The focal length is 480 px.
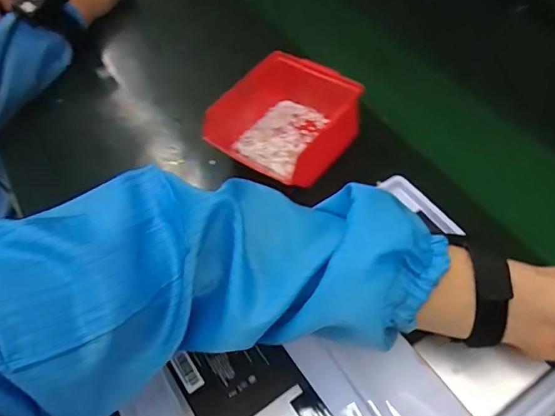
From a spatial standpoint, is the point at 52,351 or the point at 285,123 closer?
the point at 52,351

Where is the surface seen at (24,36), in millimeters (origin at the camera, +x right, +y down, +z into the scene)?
(-328, -223, 664)

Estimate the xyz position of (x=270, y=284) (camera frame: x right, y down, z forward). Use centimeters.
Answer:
(-0.4, 4.8, 29.9)

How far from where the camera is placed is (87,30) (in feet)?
2.406

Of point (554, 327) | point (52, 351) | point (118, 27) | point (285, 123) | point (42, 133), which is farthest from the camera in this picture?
point (118, 27)

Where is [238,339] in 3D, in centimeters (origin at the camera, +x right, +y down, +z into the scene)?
(-2.4, 8.1, 29.5)

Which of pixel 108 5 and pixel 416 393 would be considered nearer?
pixel 416 393

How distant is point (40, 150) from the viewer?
0.629 metres

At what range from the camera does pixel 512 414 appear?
12.92 inches

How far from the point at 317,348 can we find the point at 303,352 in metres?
0.011

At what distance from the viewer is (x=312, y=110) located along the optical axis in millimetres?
558

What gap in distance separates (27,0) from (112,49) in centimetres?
11.6

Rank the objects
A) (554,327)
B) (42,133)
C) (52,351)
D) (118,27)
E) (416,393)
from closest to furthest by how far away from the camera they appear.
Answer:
1. (52,351)
2. (554,327)
3. (416,393)
4. (42,133)
5. (118,27)

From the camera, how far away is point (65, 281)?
0.255 meters

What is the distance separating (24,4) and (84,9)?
6.30 inches

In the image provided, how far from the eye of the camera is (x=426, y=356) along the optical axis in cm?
36.3

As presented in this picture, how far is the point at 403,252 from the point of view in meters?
0.283

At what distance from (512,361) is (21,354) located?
0.324m

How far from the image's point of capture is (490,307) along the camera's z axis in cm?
29.4

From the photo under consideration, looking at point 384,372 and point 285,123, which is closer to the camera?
point 384,372

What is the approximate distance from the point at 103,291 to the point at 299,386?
18.2 centimetres

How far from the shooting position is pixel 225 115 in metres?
0.504

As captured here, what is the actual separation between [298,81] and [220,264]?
297 mm
